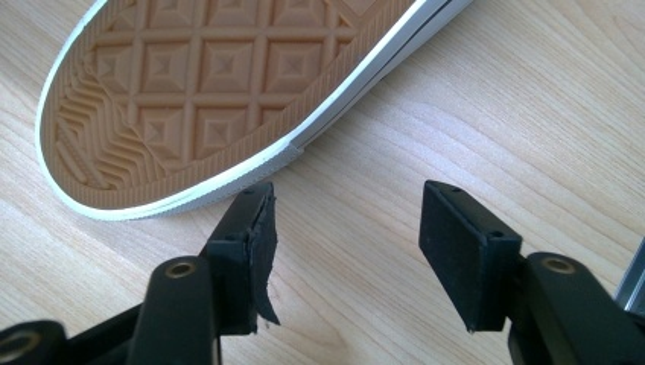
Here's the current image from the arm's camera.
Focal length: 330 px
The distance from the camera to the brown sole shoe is 12 centimeters.
